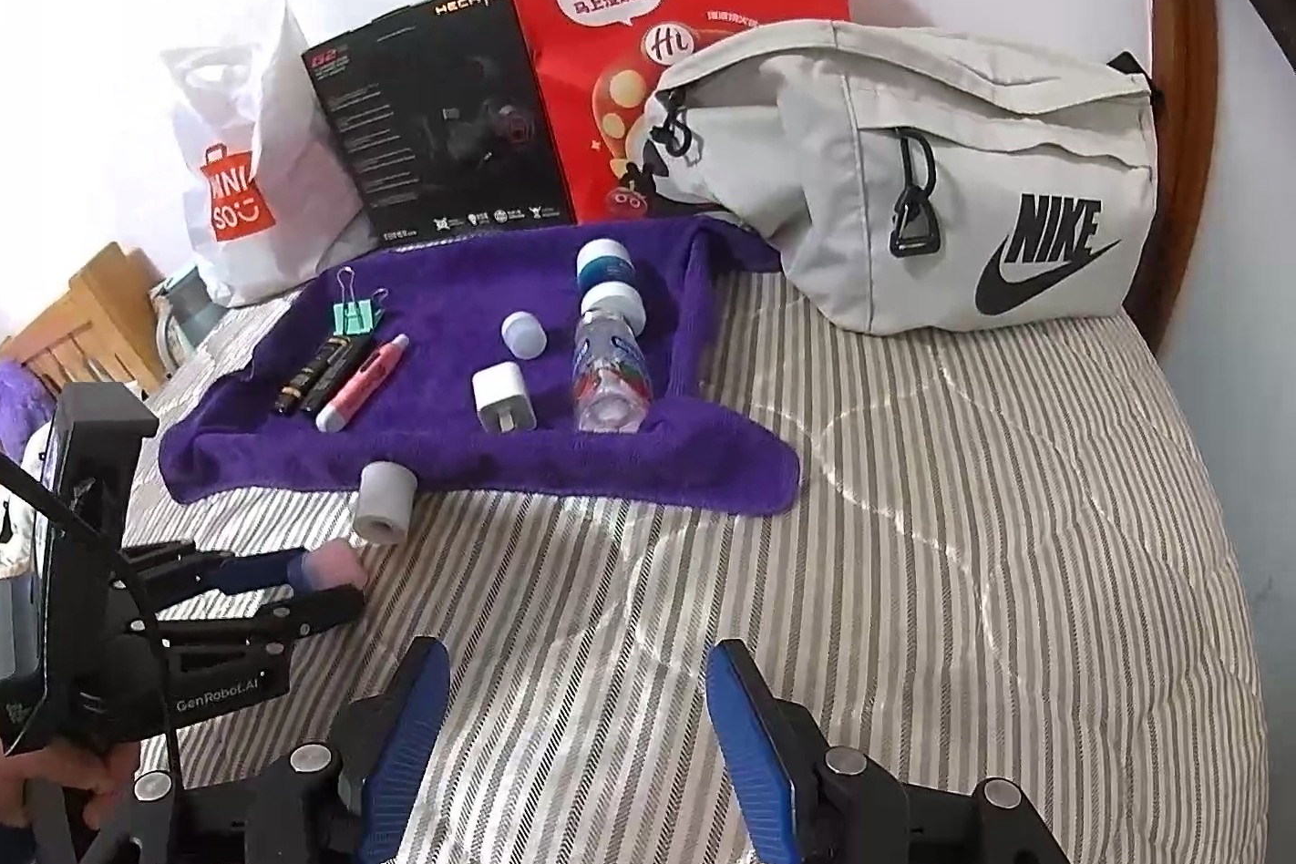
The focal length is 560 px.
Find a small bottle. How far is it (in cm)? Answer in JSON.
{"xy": [610, 373], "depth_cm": 24.6}
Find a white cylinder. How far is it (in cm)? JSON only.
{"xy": [386, 488], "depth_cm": 26.0}
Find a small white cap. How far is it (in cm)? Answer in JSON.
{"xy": [610, 295], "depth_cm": 29.1}
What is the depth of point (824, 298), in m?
0.287
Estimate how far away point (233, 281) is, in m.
0.490
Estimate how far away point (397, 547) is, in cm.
26.8
